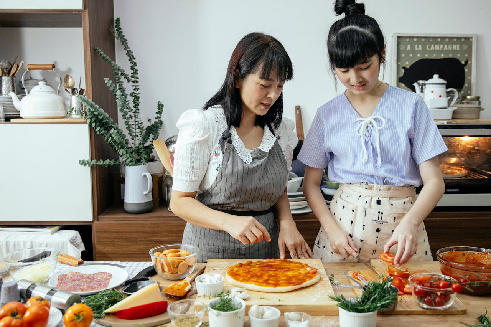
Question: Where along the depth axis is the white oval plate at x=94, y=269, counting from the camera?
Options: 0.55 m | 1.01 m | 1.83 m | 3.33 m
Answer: 1.83 m

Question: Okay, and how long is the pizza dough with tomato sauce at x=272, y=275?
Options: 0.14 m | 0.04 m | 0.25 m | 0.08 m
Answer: 0.25 m

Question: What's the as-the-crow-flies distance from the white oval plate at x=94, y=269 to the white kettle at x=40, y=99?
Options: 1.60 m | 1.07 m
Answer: 1.07 m

